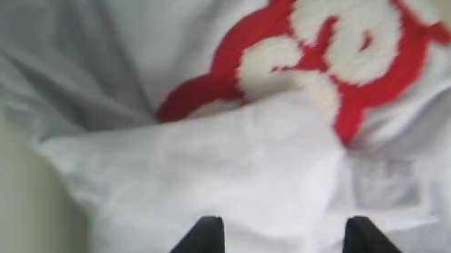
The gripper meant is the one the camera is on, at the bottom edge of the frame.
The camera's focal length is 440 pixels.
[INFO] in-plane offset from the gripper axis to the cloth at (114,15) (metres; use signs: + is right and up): [-0.07, 0.05]
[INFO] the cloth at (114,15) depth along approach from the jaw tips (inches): 4
